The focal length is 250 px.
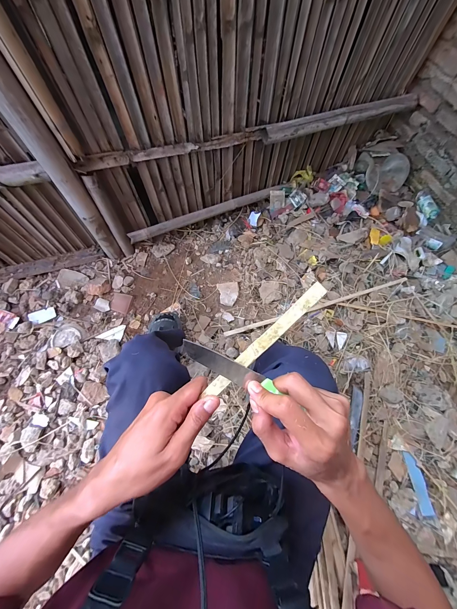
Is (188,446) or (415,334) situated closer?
(188,446)

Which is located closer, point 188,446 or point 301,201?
point 188,446

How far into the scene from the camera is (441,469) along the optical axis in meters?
0.88

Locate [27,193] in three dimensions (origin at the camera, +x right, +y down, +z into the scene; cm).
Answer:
(-69.4, -38.5, 84.9)

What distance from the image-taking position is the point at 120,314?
1063mm

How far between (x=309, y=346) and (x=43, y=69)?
1159mm

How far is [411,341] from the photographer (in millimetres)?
1031

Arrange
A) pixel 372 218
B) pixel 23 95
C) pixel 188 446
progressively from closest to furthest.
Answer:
pixel 188 446, pixel 23 95, pixel 372 218

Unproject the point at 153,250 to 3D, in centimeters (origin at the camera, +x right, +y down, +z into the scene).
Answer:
(-36.4, -26.2, 119.8)

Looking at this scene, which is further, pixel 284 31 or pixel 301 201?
pixel 301 201

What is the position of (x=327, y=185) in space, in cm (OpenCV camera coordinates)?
(52.1, -62.8, 129.8)

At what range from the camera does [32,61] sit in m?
0.58

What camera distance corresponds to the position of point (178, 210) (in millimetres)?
1126

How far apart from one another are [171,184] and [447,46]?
130.1 cm

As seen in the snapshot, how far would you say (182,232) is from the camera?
124.6 centimetres

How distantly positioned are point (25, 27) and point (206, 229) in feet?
2.69

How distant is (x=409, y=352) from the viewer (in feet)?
3.37

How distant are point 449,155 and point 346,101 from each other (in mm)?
554

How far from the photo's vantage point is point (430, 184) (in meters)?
1.24

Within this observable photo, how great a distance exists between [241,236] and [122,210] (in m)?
0.55

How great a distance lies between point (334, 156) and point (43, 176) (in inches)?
52.15

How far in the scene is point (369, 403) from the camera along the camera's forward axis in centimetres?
94.0

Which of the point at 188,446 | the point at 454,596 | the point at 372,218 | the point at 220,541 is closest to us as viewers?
the point at 188,446
